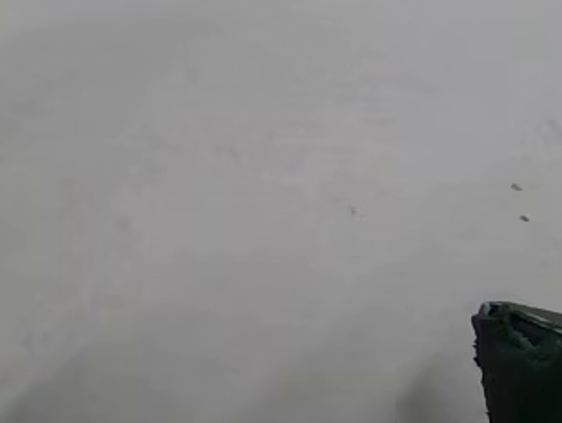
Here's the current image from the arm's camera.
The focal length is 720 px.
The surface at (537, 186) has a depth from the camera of 190mm.
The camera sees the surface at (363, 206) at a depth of 178mm.
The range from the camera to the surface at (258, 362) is 140mm.
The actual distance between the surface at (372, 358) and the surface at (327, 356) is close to 9mm.
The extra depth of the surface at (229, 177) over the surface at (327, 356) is 41mm.
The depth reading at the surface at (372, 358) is 142mm.
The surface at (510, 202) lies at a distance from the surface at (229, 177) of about 68mm.
